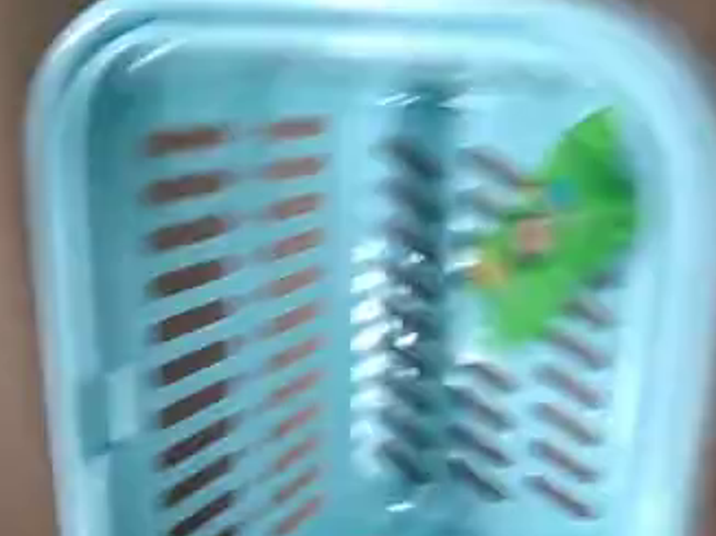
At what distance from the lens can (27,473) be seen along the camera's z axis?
2.088 feet

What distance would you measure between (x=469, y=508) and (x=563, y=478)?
6.1cm

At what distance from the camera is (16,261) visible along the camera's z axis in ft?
1.944

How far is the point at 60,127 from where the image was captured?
0.310 meters

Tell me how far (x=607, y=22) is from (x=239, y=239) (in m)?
0.216

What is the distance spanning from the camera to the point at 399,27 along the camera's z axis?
0.821ft

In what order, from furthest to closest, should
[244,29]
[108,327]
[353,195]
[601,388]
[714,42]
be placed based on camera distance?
[353,195], [601,388], [714,42], [108,327], [244,29]

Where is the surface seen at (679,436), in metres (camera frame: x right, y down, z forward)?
(0.092, 0.049, 0.232)

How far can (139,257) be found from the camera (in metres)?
0.345

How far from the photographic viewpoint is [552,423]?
0.441 metres

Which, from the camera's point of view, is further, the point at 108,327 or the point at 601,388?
the point at 601,388

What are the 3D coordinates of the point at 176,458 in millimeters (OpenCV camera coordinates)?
(-78, 83, 380)

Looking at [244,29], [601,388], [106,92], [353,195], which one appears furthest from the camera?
[353,195]

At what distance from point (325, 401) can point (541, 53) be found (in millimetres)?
284

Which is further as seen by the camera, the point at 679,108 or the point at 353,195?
the point at 353,195

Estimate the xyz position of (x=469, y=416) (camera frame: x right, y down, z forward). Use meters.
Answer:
(0.062, 0.082, 0.463)

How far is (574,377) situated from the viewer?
430 millimetres

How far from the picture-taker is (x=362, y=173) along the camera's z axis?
458mm

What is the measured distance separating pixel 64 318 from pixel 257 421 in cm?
12.6

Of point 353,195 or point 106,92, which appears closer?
point 106,92

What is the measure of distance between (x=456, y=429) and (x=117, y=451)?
0.191 meters

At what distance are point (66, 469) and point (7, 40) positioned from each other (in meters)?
0.316

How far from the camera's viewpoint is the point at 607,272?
409mm
